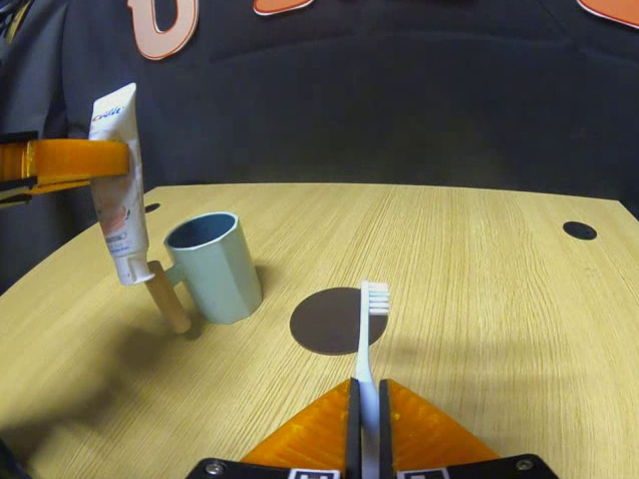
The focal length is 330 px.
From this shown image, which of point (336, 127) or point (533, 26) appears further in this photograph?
point (336, 127)

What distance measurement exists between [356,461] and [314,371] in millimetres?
169

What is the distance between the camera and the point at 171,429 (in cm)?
19.2

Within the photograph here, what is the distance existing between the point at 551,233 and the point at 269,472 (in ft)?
1.425

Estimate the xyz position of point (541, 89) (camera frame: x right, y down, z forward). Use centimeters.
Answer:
(31.0, -25.4, 33.6)

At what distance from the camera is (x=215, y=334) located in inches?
11.45

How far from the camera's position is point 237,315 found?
300 mm

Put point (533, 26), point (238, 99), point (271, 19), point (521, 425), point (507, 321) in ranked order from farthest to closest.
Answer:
point (238, 99)
point (271, 19)
point (533, 26)
point (507, 321)
point (521, 425)

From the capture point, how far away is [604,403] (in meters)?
0.134

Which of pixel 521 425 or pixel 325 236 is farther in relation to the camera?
pixel 325 236

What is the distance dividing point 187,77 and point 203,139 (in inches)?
6.71

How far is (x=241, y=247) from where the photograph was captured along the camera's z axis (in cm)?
29.2

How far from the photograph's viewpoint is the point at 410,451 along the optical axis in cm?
7.6

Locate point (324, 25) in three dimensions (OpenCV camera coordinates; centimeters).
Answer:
(-0.8, -38.9, 40.9)

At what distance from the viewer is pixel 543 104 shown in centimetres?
35.0

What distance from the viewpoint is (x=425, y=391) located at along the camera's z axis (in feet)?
0.656

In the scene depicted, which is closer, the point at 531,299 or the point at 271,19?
the point at 531,299

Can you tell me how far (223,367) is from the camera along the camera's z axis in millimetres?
251

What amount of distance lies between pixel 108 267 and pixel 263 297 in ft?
1.015

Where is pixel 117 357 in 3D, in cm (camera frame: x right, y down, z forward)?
(-22.0, 13.6, 27.0)

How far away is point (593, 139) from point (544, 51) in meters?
0.176

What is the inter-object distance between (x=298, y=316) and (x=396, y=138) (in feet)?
1.224

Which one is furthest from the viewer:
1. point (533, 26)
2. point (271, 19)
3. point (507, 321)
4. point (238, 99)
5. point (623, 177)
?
point (238, 99)
